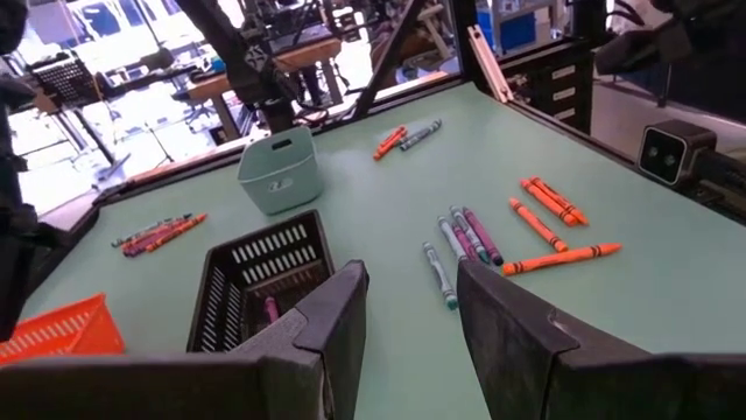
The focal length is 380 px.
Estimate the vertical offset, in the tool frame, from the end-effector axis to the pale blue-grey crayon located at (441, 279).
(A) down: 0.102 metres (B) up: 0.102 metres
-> (A)
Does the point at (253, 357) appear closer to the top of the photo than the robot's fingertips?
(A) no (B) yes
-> (A)
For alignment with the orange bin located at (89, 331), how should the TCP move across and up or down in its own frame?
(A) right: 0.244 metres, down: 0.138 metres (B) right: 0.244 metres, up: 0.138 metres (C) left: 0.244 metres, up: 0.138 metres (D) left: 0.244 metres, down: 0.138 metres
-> (D)
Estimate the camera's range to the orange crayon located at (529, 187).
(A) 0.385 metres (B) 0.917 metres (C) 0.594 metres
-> (A)
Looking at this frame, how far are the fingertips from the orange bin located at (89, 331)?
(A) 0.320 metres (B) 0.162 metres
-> (A)
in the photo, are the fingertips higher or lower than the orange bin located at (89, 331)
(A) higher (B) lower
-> (A)
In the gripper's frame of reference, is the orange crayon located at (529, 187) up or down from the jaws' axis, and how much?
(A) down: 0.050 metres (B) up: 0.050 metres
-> (A)
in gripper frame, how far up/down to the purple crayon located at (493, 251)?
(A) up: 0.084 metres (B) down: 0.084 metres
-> (B)
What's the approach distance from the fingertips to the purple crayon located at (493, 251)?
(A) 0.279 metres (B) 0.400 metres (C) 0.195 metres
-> (C)
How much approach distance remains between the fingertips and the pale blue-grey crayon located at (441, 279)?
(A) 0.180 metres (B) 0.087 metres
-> (A)
